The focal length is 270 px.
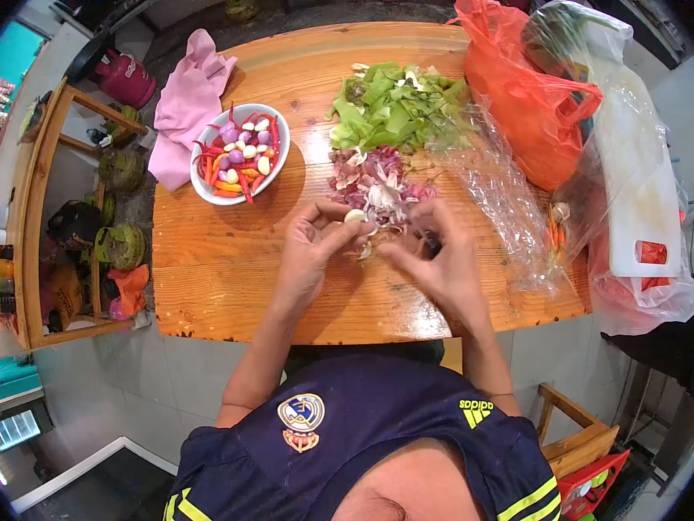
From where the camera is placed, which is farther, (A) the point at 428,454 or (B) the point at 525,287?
(B) the point at 525,287

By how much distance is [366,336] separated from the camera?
0.36 m

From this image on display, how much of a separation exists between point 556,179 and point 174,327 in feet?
2.21

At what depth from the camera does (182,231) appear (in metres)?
0.39

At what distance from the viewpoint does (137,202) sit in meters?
1.20

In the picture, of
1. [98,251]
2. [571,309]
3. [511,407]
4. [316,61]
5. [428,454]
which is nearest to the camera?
[428,454]

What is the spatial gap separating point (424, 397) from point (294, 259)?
187mm

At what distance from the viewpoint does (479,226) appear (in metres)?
0.35

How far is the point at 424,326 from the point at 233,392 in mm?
281

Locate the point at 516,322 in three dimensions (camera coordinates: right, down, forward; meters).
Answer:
(0.260, 0.093, 0.339)

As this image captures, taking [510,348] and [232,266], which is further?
[510,348]

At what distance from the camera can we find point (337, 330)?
0.36 metres

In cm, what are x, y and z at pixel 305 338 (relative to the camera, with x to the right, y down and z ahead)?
(-5.9, 11.0, 36.4)

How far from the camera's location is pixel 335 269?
14.27 inches

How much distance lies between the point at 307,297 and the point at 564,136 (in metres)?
0.40

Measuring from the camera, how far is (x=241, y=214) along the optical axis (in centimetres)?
38.2

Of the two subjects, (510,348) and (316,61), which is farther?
(510,348)

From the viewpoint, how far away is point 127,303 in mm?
995

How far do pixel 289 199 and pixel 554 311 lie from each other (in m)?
0.46

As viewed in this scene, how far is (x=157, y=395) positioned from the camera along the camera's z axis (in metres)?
1.16

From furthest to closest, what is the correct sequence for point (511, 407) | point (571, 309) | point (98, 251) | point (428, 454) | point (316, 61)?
point (98, 251)
point (316, 61)
point (571, 309)
point (511, 407)
point (428, 454)

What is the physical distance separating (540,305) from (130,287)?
5.250 ft

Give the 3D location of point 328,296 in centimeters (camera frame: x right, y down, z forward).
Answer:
(-2.6, 4.9, 36.3)
